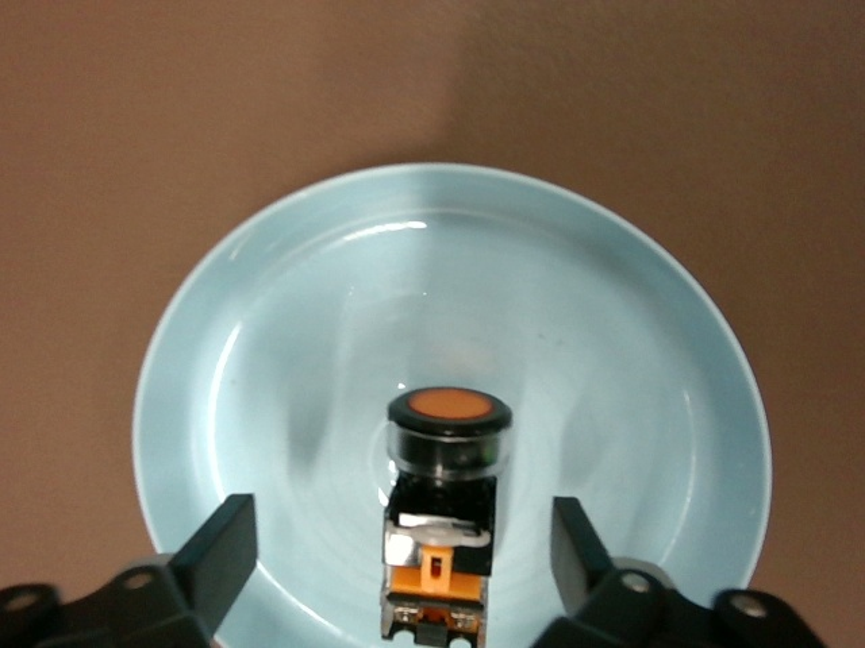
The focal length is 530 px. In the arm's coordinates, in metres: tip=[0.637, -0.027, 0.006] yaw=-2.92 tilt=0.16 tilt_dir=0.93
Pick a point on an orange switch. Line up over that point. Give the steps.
Orange switch: pixel (439, 527)
Where the gripper would land: (403, 527)
Gap right in the picture ~ 0.014 m
Gap up in the picture ~ 0.017 m
Picture right, in the arm's axes = (cos(yaw), sin(yaw)) = (cos(-2.92), sin(-2.92)) = (-0.976, -0.220)
Picture up, in the arm's axes = (-sin(yaw), cos(yaw)) = (0.220, -0.976)
Move = gap right * picture right + gap up * picture up = 0.014 * (-0.976, -0.220) + 0.017 * (0.220, -0.976) = (-0.010, -0.020) m
Target = tip + move = (0.637, -0.027) + (-0.010, -0.020) = (0.627, -0.047) m
Distance to move = sqrt((-0.010)**2 + (-0.020)**2) = 0.022 m
Already lined up (within 0.02 m)? 0.022 >= 0.02, so no
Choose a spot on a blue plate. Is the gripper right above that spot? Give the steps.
Blue plate: pixel (270, 351)
Where the gripper would land: (403, 527)
Gap right in the picture ~ -0.041 m
Gap up in the picture ~ 0.056 m
Picture right, in the arm's axes = (cos(yaw), sin(yaw)) = (cos(-2.92), sin(-2.92)) = (-0.976, -0.220)
Picture up, in the arm's axes = (-sin(yaw), cos(yaw)) = (0.220, -0.976)
Move = gap right * picture right + gap up * picture up = -0.041 * (-0.976, -0.220) + 0.056 * (0.220, -0.976) = (0.052, -0.046) m
Target = tip + move = (0.637, -0.027) + (0.052, -0.046) = (0.689, -0.073) m
Distance to move = sqrt(0.052**2 + (-0.046)**2) = 0.069 m
Lined up (within 0.02 m)? 0.069 >= 0.02, so no
